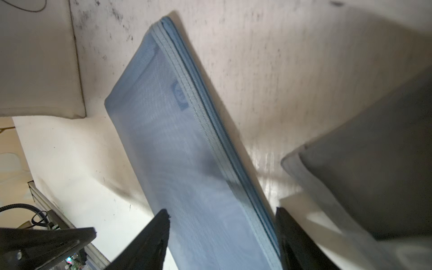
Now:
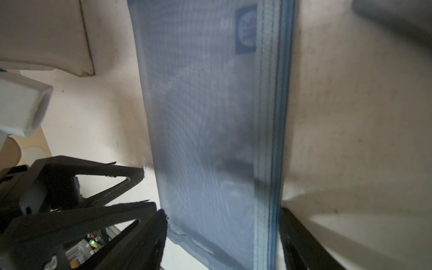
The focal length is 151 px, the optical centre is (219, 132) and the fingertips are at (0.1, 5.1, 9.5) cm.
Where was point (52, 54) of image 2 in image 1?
[46, 103]
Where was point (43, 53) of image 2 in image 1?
[38, 103]
